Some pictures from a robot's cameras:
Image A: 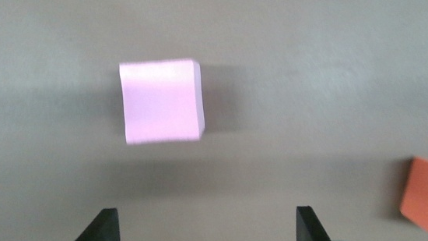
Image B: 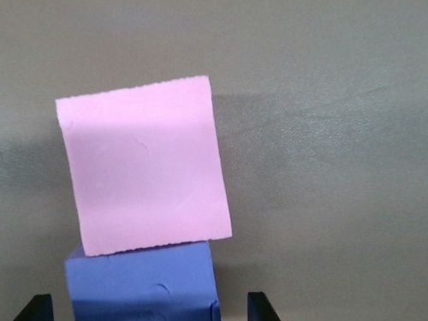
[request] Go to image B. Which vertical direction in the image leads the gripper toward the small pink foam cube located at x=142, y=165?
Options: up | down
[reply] up
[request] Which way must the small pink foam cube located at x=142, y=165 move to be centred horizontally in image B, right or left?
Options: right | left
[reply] right
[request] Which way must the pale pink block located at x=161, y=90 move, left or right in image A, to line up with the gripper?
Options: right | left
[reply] right
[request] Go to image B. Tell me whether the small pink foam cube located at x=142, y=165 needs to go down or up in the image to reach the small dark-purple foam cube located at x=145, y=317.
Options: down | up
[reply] down
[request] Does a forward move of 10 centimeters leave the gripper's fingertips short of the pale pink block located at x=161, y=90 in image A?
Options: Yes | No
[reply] No
